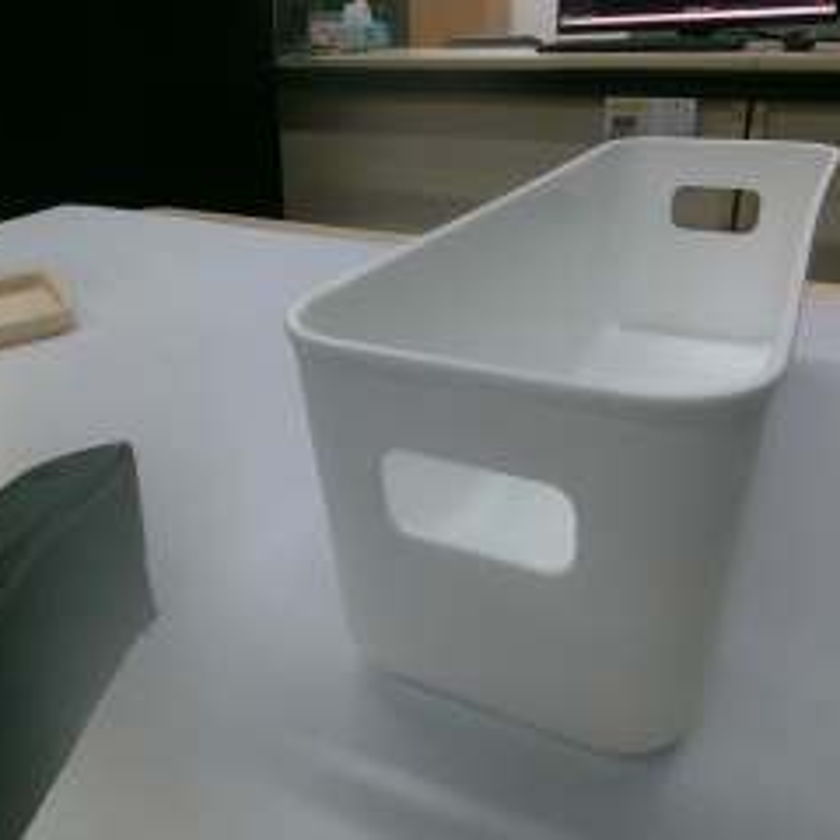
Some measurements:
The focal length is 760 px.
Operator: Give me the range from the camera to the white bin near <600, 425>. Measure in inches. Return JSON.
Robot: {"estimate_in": 4.9}
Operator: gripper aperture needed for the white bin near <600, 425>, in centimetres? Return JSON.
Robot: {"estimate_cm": 8.7}
